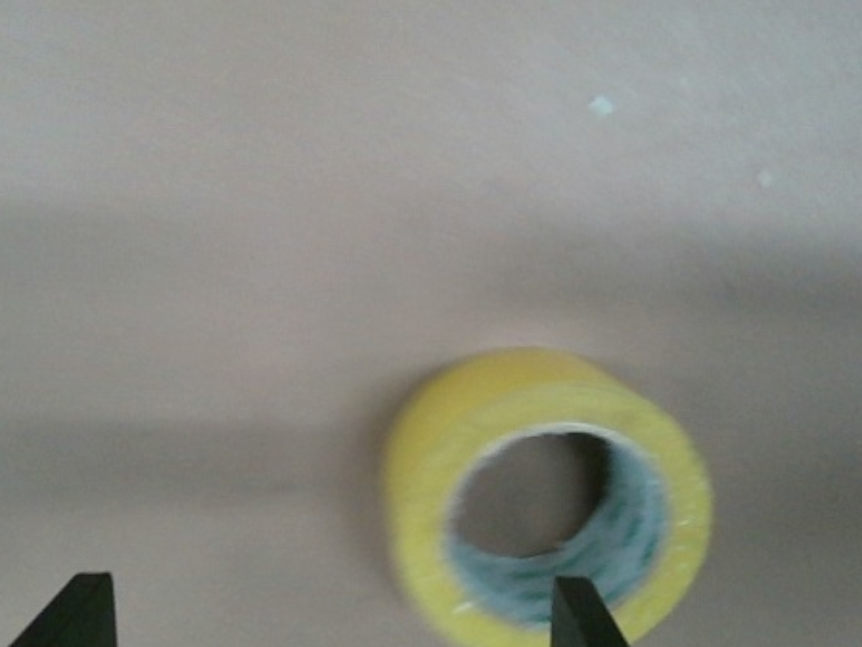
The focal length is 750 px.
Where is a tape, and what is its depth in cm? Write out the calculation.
Location: (644, 540)
Endpoints: (391, 548), (695, 455)
Apparent size = sqrt((695 - 391)^2 + (548 - 455)^2) = 318 px
Real size: about 10.7 cm
Depth = focal length * real size / apparent size = 750 * 10.7 / 318 = 25.2 cm
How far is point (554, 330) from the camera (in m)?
0.286
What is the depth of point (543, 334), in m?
0.286
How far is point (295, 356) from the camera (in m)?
0.279
